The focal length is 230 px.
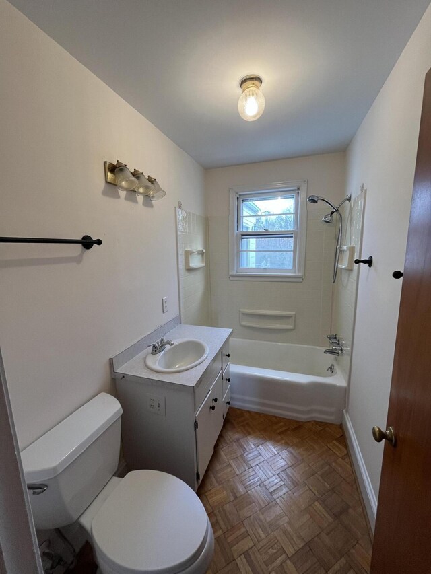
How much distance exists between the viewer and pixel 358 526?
4.12 feet

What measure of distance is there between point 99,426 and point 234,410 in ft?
4.67

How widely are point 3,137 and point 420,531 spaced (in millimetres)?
1738

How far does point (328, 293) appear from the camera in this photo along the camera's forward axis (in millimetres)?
2545

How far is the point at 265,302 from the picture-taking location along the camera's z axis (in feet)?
9.14

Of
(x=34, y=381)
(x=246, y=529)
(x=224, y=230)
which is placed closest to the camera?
(x=34, y=381)

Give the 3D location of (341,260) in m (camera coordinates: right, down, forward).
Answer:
(1.23, -0.26, 2.28)

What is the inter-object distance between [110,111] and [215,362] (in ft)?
5.47

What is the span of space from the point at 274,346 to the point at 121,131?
2.52m

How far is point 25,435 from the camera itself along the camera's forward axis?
0.95 m

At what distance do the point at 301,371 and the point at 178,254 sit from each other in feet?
6.36

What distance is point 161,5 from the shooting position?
89 cm

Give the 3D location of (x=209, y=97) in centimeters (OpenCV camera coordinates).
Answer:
(-4, -115, 142)

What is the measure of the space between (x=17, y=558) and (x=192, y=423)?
103 centimetres

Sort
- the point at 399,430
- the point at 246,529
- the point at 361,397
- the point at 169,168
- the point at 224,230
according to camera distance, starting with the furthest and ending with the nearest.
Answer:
the point at 224,230, the point at 169,168, the point at 361,397, the point at 246,529, the point at 399,430

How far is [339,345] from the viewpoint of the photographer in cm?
221

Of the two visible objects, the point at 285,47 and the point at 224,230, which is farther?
the point at 224,230

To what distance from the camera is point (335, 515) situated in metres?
1.31

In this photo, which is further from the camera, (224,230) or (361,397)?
(224,230)

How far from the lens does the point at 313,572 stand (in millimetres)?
1083

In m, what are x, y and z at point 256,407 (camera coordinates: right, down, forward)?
(0.38, 1.11, 2.14)

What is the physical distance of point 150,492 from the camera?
3.40 feet

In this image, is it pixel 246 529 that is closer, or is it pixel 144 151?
pixel 246 529
